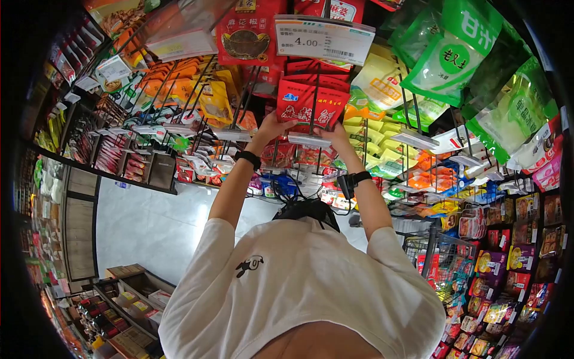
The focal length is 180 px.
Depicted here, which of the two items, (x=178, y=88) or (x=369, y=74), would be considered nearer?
(x=369, y=74)

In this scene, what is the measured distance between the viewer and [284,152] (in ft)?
2.378

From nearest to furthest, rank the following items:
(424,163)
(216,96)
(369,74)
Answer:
(369,74), (216,96), (424,163)

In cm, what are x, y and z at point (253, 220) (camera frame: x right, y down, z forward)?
(-31.2, 28.8, 136.1)

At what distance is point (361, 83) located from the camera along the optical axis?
1.263ft

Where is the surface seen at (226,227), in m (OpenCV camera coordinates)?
(-0.128, 0.085, 0.326)

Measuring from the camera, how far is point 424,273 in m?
0.510

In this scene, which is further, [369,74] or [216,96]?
[216,96]

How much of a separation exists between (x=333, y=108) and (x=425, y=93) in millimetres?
273

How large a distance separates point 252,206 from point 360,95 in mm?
1283

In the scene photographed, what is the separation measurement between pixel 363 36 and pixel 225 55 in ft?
1.087

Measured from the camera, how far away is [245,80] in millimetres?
579

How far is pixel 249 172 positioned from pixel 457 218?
71.81 inches

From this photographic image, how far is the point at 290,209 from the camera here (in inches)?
22.04

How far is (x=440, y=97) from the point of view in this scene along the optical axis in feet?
0.693

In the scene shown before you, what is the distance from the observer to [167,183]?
1.294 m

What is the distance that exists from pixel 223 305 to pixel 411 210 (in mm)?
1468

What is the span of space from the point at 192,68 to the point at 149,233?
153.3cm

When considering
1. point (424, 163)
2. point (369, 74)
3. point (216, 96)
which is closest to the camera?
point (369, 74)

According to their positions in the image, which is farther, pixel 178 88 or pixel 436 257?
pixel 436 257

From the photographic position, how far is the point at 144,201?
135.7 centimetres

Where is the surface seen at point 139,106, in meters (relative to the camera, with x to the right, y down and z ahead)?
(-0.709, -0.348, 0.562)

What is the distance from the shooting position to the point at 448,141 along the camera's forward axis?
1.407ft
